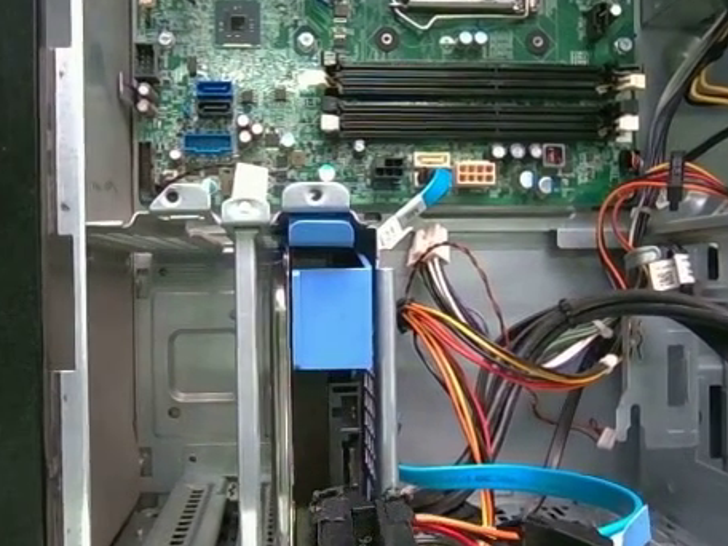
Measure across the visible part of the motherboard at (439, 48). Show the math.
True span ≈ 24.6 cm
Edges: (136, 48), (634, 48)
Apparent span = 634 - 136 = 498 px
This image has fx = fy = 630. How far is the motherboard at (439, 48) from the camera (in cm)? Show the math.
Depth = focal length * true span / apparent span = 630 * 24.6 / 498 = 31.1 cm
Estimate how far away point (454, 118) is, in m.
0.305
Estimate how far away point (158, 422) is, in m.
0.315
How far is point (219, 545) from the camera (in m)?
0.245
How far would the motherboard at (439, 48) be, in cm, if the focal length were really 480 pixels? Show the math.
Depth = focal length * true span / apparent span = 480 * 24.6 / 498 = 23.7 cm
